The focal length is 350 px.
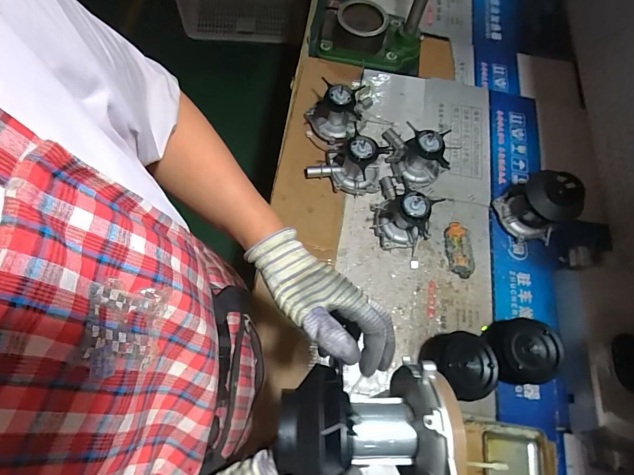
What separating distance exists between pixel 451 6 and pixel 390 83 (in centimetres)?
37.8

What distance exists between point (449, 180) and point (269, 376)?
1.850 ft

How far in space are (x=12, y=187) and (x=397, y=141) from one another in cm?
74.6

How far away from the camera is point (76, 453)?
0.160 metres

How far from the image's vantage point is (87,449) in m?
0.164

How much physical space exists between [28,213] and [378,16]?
0.951 m

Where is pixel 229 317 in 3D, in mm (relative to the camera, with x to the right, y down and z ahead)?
(-91, 83, 367)

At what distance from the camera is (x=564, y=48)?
0.944 meters

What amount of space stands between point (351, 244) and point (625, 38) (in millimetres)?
835

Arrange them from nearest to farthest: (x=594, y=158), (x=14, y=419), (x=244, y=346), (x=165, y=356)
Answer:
(x=14, y=419), (x=165, y=356), (x=244, y=346), (x=594, y=158)

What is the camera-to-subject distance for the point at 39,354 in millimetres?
147

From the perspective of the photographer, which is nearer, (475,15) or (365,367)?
(365,367)

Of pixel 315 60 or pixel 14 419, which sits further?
pixel 315 60

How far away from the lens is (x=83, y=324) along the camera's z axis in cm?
15.6

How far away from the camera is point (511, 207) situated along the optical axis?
0.758m

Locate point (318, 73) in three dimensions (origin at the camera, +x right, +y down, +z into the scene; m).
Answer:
(0.003, -0.418, 0.897)

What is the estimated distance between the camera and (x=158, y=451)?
0.218 metres

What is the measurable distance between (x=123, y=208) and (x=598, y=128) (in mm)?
1038

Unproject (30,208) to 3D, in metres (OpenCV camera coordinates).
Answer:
(-0.116, -0.012, 0.143)

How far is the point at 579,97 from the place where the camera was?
2.940ft

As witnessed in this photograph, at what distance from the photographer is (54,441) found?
0.153 meters

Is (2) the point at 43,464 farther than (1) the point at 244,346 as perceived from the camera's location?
No

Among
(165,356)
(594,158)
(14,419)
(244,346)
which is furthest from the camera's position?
(594,158)
